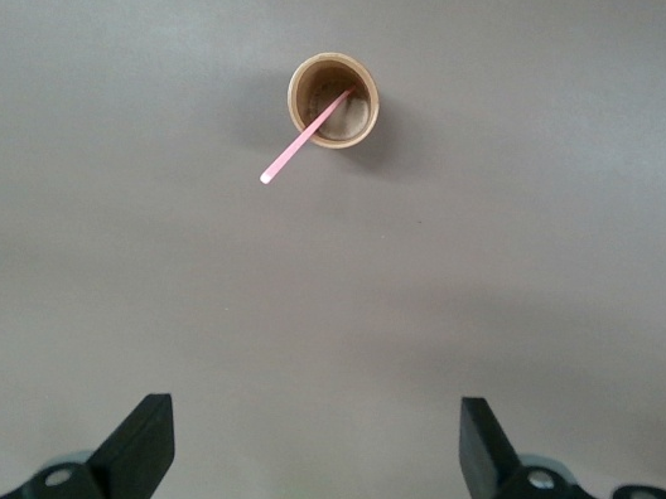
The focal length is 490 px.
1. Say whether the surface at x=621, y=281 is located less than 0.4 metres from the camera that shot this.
No.
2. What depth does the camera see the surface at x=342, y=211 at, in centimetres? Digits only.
57.6
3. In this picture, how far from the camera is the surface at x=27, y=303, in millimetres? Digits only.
623
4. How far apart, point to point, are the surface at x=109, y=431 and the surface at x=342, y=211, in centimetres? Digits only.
42.5
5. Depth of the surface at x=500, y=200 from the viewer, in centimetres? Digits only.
56.4
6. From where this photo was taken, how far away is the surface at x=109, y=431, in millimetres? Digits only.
658
